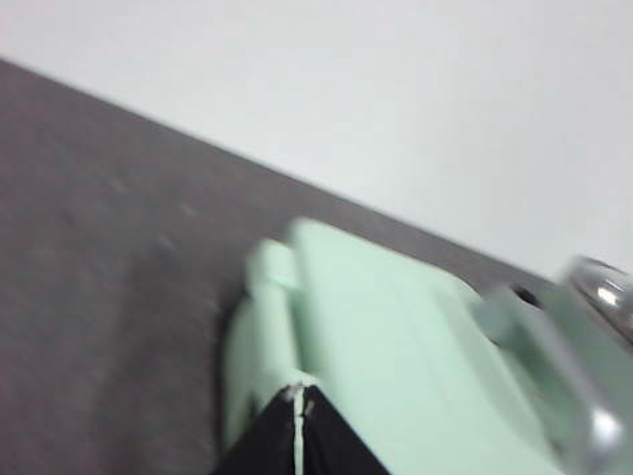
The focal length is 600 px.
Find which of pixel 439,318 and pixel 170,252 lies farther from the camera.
pixel 170,252

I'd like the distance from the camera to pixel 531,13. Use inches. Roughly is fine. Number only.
28

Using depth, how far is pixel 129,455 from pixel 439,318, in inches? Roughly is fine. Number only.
8

